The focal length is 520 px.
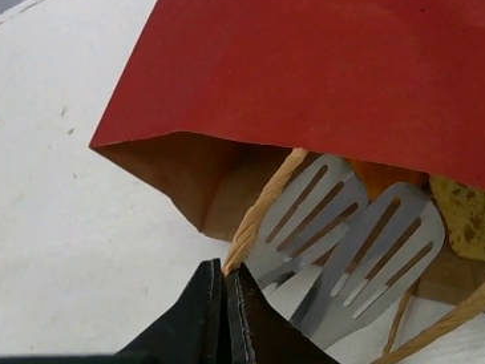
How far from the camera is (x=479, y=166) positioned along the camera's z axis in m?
0.133

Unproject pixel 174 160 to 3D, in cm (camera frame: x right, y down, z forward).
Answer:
(-3.6, -1.2, 28.0)

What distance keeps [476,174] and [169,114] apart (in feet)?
0.319

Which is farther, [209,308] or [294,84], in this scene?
[294,84]

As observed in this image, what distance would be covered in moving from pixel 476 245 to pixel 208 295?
0.185 metres

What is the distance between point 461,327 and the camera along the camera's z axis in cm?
26.3

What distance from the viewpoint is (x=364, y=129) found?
0.144 m

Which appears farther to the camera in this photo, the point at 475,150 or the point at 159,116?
the point at 159,116

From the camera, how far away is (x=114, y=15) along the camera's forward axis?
49.5 cm

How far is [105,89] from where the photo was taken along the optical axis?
18.00 inches

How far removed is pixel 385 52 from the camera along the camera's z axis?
15.3 centimetres

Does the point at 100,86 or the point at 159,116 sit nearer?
the point at 159,116

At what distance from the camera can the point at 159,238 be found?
36.7cm

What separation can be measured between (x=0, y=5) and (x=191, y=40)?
514 millimetres

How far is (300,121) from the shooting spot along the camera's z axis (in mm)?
150

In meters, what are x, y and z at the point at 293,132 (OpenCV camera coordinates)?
(0.014, -0.014, 0.149)

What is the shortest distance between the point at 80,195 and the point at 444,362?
0.954 ft
